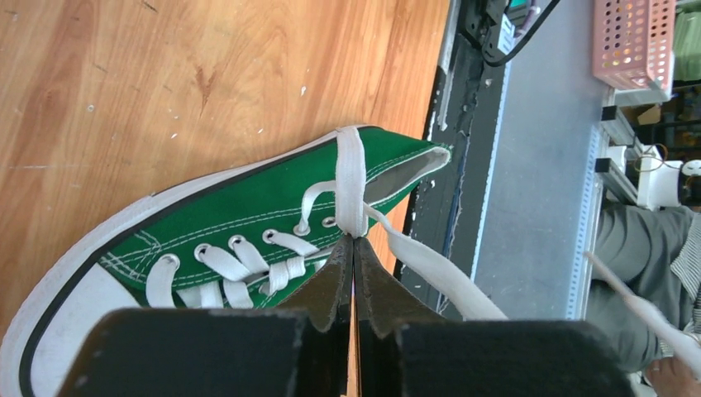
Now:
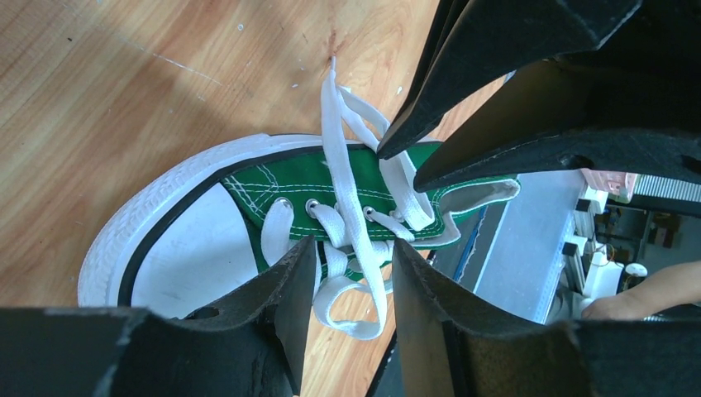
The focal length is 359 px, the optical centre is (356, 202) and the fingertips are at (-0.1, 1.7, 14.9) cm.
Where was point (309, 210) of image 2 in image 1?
[198, 256]
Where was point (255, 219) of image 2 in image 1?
[136, 285]
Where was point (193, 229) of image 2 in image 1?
[76, 314]
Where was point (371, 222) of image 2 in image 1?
[271, 245]
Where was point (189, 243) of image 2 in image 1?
[74, 327]
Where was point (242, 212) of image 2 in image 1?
[122, 282]
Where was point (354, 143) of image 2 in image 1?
[249, 169]
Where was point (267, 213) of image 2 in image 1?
[148, 276]
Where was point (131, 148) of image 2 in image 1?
[23, 252]
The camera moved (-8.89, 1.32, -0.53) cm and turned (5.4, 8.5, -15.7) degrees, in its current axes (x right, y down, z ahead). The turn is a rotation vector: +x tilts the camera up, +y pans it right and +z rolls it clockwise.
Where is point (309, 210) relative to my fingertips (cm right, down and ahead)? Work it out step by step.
In image 1: (198, 256)
Lens distortion: small
Corrected for the turn = (198, 256) rotated by (-5.4, -8.5, 15.7) degrees = (112, 240)
Disparity in x = 112 - 309 = -197 px
Pixels from centre = 112 - 356 = -244 px
Depth = (focal length * move right - pixels from centre * move ahead) / disparity = (359 * (-8.89) - (-244) * (-0.53)) / (-197) = (-3191.51 - 129.32) / (-197) = -3320.83 / (-197) = 16.9 cm
Right of the camera = (x - centre x) * depth / focal length = (309 - 356) * 16.9 / 359 = -2.2 cm
Down from the camera = (y - centre y) * depth / focal length = (210 - 202) * 16.9 / 359 = 0.4 cm
Offset = (right, down, depth) - fingertips = (-2.2, 0.4, 16.9) - (-0.1, 1.7, 14.9) = (-2.1, -1.3, 2.0) cm
If I closed now, would that point be between the fingertips? no
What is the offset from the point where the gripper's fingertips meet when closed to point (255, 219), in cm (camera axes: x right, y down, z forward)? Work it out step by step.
In image 1: (136, 285)
Lens distortion: small
Corrected for the turn = (136, 285) rotated by (-5.4, -8.5, 15.7) degrees = (28, 253)
Disparity in x = 28 - 255 = -227 px
Pixels from centre = 28 - 356 = -328 px
Depth = (focal length * move right - pixels from centre * move ahead) / disparity = (359 * (-8.89) - (-328) * (-0.53)) / (-227) = (-3191.51 - 173.84) / (-227) = -3365.35 / (-227) = 14.8 cm
Right of the camera = (x - centre x) * depth / focal length = (255 - 356) * 14.8 / 359 = -4.2 cm
Down from the camera = (y - centre y) * depth / focal length = (219 - 202) * 14.8 / 359 = 0.7 cm
Offset = (right, down, depth) - fingertips = (-4.2, 0.7, 14.8) - (-0.1, 1.7, 14.9) = (-4.1, -1.0, -0.1) cm
If I closed now, would that point be between the fingertips? maybe
